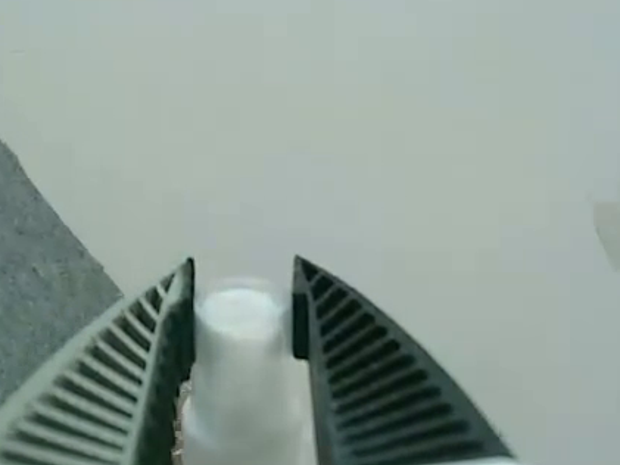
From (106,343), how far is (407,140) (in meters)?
0.40

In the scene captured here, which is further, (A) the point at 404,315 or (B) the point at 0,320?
(A) the point at 404,315

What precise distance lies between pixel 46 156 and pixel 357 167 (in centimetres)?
24.1

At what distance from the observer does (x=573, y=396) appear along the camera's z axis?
532mm

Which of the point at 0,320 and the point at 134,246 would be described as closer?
the point at 0,320

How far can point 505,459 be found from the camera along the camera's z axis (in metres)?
0.08

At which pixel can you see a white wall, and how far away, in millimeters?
(435,69), 463 millimeters

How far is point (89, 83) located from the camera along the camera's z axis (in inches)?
19.34

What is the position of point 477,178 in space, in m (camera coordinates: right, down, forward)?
(0.122, -0.039, 0.485)

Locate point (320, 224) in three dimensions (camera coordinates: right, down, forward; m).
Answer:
(0.008, -0.006, 0.510)

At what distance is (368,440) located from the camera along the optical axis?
0.303ft

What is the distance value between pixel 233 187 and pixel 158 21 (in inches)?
5.25

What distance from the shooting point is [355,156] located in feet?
1.61

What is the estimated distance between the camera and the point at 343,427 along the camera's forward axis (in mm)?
95

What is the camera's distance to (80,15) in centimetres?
47.5

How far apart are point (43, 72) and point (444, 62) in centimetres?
29.5

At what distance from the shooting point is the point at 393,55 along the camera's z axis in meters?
0.46
